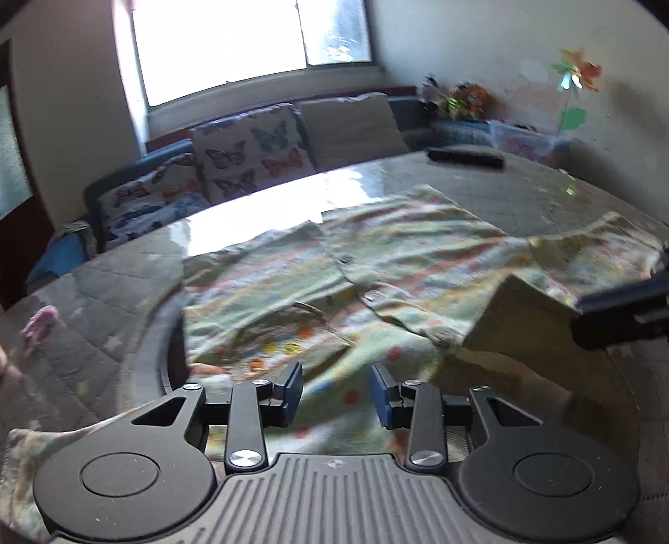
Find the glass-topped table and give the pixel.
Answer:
(523, 188)

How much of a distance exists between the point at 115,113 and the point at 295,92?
57.09 inches

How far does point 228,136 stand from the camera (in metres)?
1.44

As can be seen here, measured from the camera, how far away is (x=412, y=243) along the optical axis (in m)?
0.30

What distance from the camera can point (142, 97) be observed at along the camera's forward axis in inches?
65.48

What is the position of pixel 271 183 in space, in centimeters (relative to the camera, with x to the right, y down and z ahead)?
(-35.2, -59.0, 155.5)

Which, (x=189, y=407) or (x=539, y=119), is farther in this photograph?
(x=539, y=119)

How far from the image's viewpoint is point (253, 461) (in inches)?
2.38

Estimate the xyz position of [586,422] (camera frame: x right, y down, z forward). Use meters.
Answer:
(0.147, 0.076, 0.128)

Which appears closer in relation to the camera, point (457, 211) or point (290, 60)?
point (457, 211)

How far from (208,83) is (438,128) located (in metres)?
1.83

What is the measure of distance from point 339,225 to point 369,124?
163.6 centimetres

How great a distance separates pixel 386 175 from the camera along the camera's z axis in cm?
49.8

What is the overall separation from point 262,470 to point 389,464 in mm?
27

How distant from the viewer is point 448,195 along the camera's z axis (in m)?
0.40

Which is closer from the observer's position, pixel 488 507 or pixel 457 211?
pixel 488 507

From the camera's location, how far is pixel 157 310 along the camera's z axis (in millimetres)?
280

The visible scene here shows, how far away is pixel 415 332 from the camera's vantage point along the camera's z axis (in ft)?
0.67
